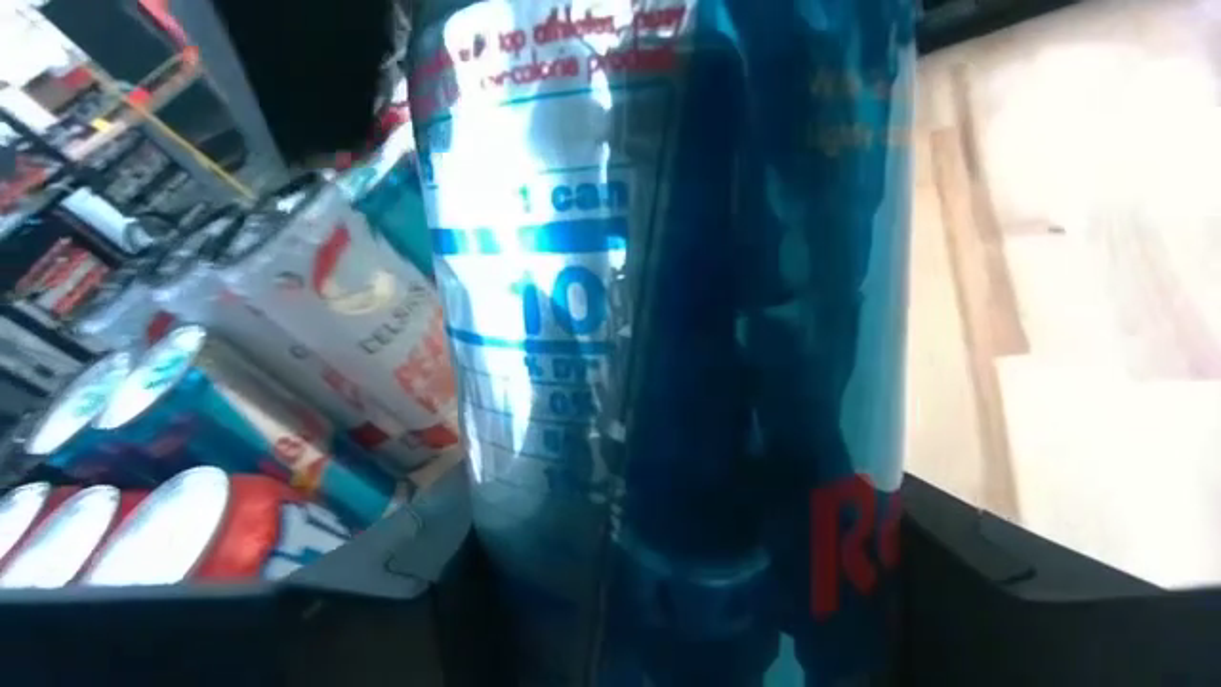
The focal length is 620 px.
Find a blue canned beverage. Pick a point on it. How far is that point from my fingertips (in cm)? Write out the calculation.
Where the fingertips would meet: pixel (673, 457), depth ≈ 11.0 cm
Blue canned beverage: pixel (662, 140), depth ≈ 5.3 cm
Forward = object depth − fingertip depth = 5.3 − 11.0 = -5.7 cm
Right of the fingertips ≈ -0.6 cm
Down from the fingertips ≈ -3.7 cm
Total distance = √(forward² + right² + down²) = √((-5.7)² + (-0.6)² + (-3.7)²) = 6.8 cm
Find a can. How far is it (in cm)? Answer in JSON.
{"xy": [222, 527], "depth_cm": 17.7}
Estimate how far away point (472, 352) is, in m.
0.07
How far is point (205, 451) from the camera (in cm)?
24.5
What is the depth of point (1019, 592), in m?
0.06
